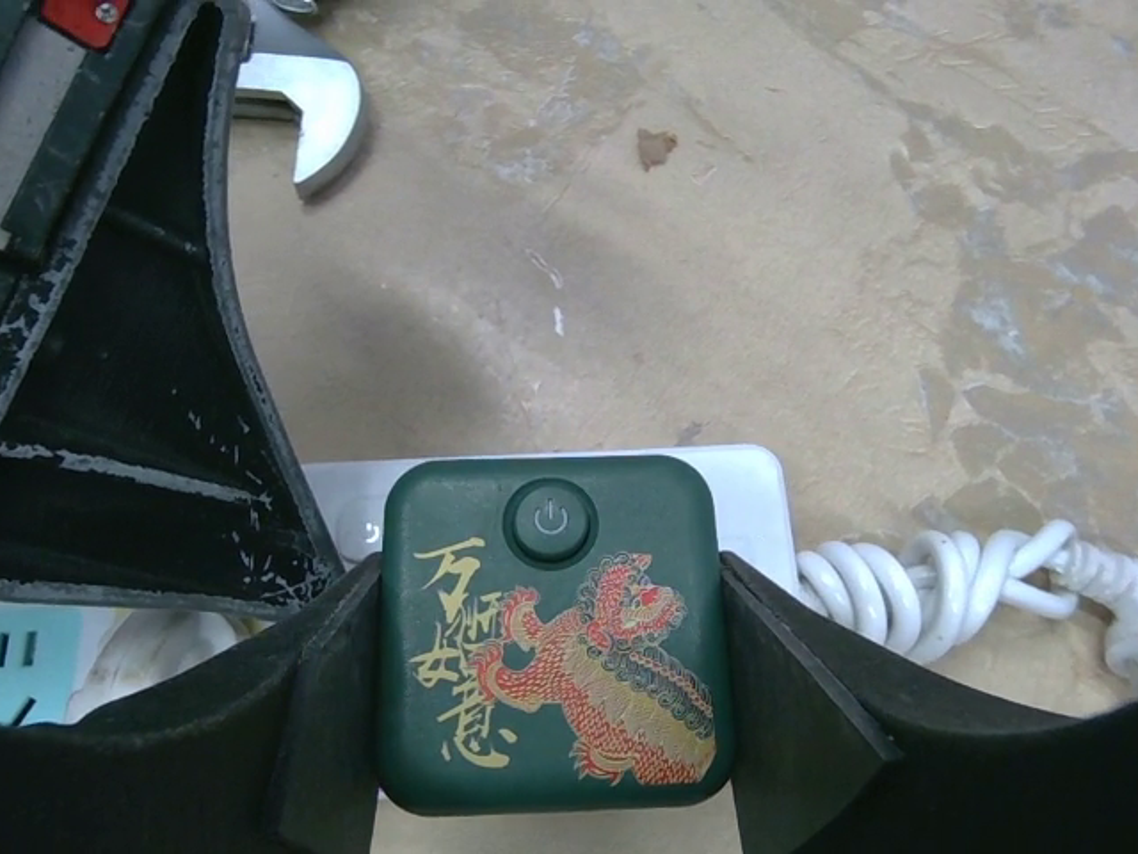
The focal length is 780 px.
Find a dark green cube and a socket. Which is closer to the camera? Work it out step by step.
Dark green cube: at (555, 676), depth ~ 11.8 cm
Socket: at (0, 650), depth ~ 17.7 cm
Comparison: 11.8 < 17.7
Closer: dark green cube
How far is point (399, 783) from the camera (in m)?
0.114
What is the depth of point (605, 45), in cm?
27.3
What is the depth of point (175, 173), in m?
0.116
